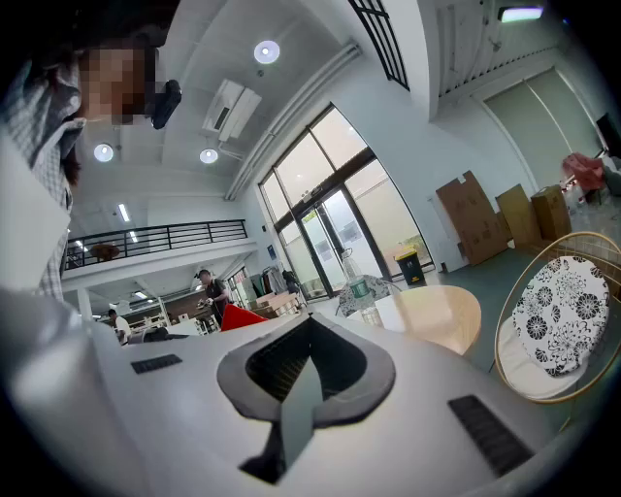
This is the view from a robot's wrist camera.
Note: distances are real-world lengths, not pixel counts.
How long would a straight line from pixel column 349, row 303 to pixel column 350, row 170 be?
9.1 ft
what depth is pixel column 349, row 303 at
3.4 ft
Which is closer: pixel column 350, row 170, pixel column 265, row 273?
Pixel column 350, row 170
